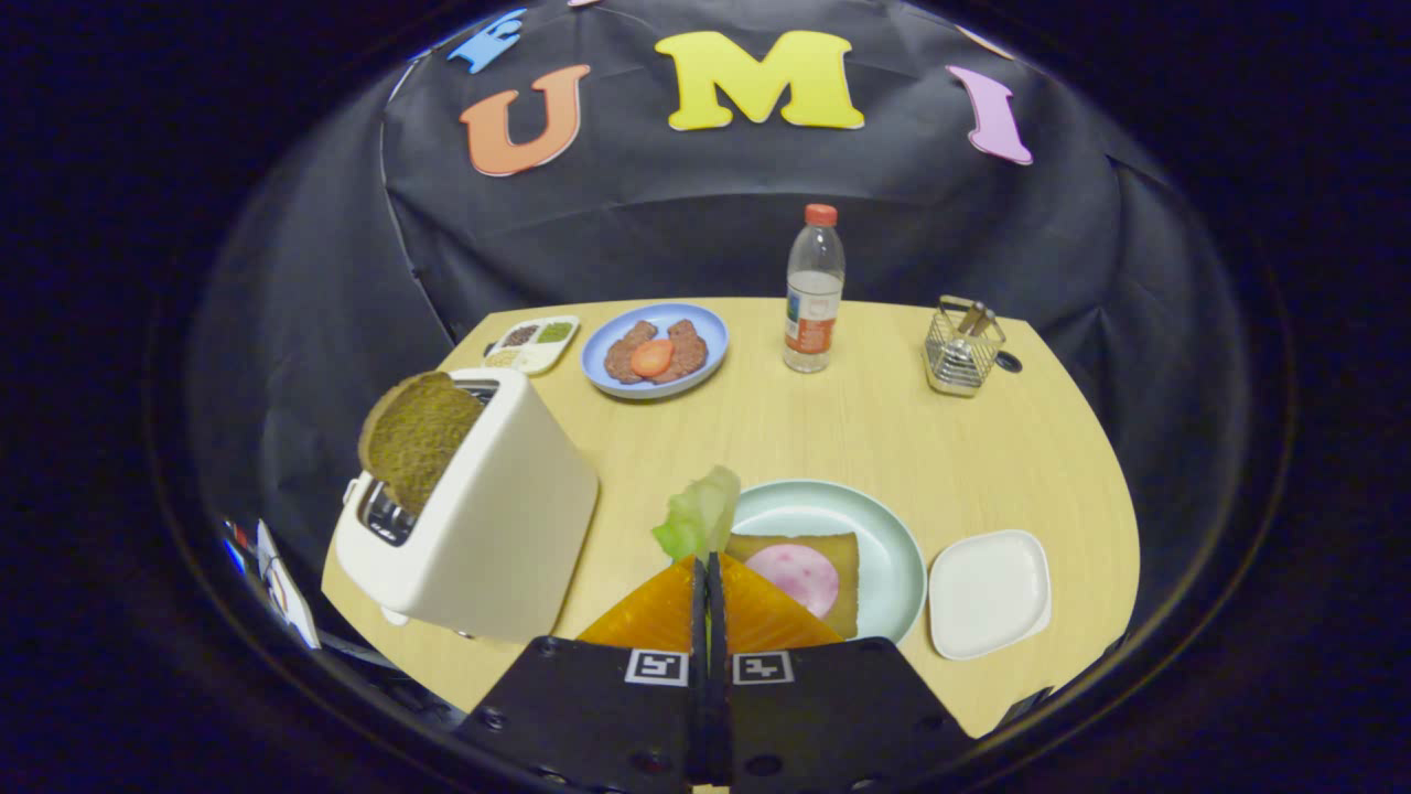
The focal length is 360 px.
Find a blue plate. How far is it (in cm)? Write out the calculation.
Position in the image: (664, 312)
Opposite edges: (584, 372), (728, 330)
Apparent size = sqrt((728 - 584)^2 + (372 - 330)^2) = 150 px
Real size ≈ 21.5 cm
Depth = focal length * real size / apparent size = 360 * 21.5 / 150 = 51.6 cm
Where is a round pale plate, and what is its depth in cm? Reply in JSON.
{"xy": [790, 508], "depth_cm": 29.8}
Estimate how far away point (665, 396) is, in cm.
44.1
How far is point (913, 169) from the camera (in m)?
0.432
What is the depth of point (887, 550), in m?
0.252
